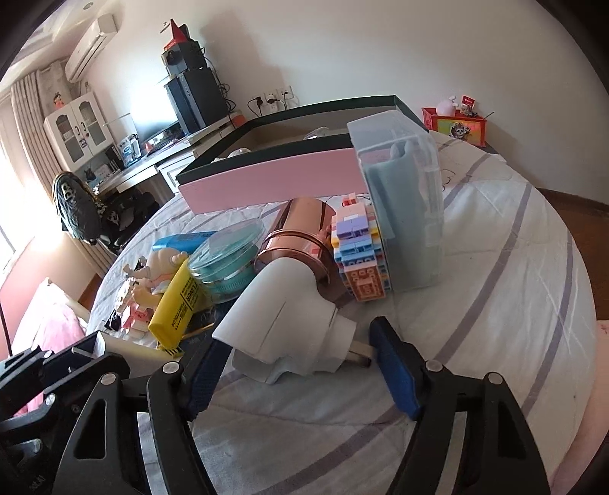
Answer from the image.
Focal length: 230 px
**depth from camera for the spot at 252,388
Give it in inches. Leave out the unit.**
4.3

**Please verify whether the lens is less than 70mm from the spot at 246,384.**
no

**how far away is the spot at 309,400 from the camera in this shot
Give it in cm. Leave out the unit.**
9.8

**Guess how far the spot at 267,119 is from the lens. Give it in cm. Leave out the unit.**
38.2

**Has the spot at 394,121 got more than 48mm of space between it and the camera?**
yes

